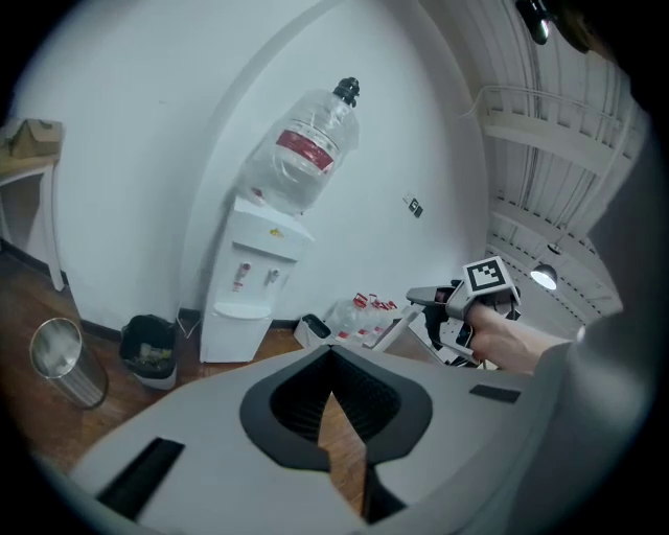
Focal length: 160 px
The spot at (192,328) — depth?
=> The camera sees the spot at (192,328) at a depth of 0.723 m.
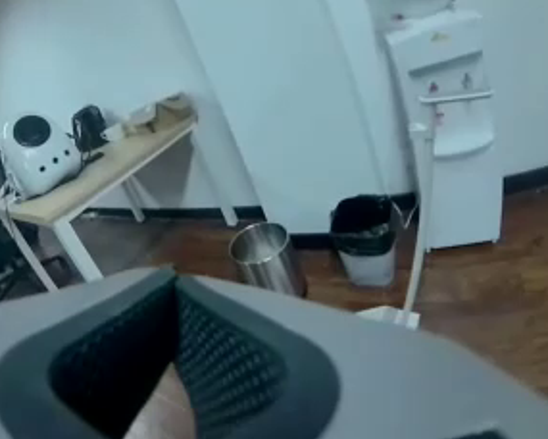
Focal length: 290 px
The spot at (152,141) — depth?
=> The camera sees the spot at (152,141) at a depth of 1.309 m.
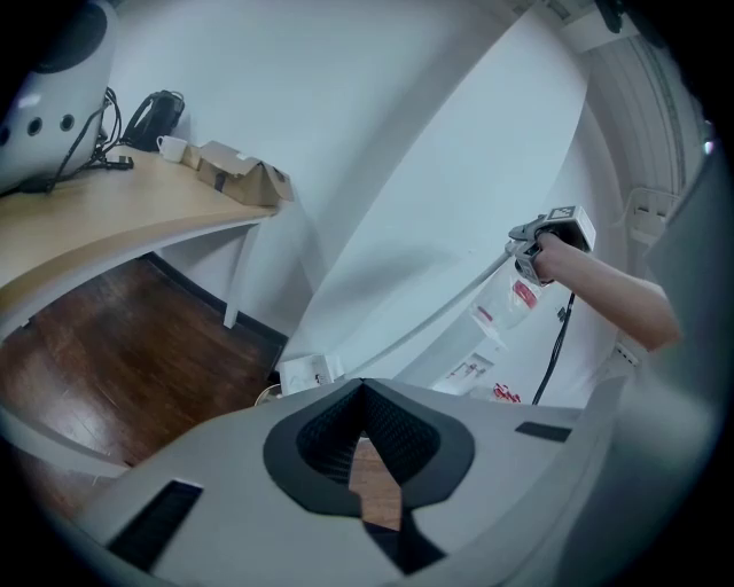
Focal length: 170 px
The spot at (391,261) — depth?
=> The camera sees the spot at (391,261) at a depth of 0.550 m.
